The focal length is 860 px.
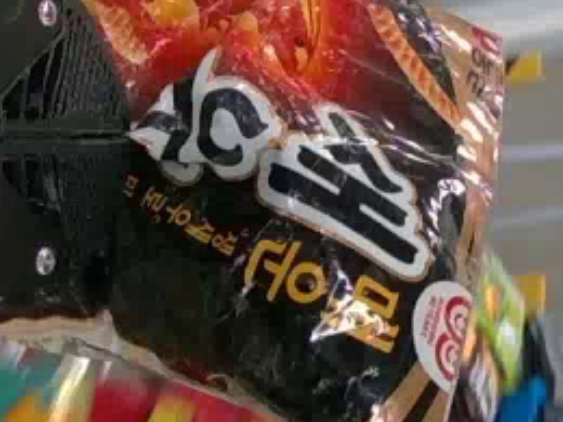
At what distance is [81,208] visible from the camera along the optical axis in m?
0.167

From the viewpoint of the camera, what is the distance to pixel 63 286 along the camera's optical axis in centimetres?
16.6

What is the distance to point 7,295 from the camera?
15.1 centimetres

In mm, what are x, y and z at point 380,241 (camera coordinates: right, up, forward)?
(21, -6, 178)

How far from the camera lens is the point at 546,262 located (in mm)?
1651

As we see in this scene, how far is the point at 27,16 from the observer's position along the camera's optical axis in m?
0.146

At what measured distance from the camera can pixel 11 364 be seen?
0.301 m

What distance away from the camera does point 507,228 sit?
5.643 ft

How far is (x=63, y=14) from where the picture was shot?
0.510 ft

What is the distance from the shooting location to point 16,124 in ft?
0.486
